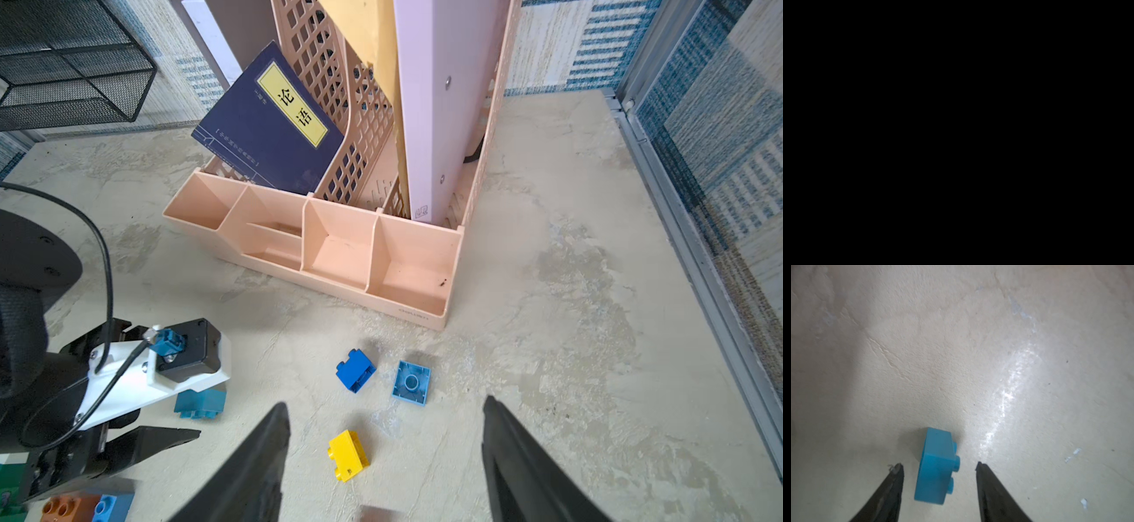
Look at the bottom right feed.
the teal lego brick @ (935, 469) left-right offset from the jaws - left: 4mm
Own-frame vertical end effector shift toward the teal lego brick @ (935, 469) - up
